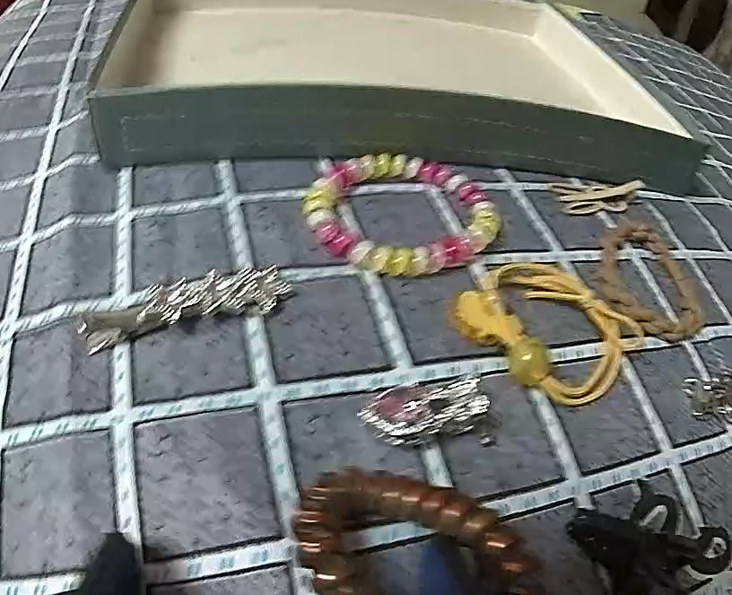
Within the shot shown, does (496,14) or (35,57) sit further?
(496,14)

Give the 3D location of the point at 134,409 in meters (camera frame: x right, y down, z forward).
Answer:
(-0.061, 0.028, 0.134)

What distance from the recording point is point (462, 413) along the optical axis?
13.8cm

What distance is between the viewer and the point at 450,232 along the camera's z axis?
201 mm

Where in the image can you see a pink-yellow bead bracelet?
[403, 215]

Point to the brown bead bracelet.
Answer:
(406, 560)

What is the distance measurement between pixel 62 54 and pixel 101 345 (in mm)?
241

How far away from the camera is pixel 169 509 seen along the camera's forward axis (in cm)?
11.7

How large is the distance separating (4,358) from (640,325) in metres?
0.21

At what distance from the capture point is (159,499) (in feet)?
0.39

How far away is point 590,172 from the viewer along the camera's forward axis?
0.806 ft

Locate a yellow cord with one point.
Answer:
(543, 336)

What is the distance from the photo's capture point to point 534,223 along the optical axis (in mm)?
214

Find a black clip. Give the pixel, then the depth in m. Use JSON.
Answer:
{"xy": [633, 552], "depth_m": 0.113}

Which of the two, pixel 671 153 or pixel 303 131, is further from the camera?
pixel 671 153

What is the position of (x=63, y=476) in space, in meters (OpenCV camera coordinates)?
(-0.075, 0.043, 0.117)

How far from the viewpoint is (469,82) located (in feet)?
0.96

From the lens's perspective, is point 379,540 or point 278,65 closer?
point 379,540

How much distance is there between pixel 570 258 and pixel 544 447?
8.7 cm

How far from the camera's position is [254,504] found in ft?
0.40

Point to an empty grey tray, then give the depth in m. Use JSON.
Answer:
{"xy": [387, 125], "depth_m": 0.213}

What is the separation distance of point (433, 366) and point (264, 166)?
0.11 metres
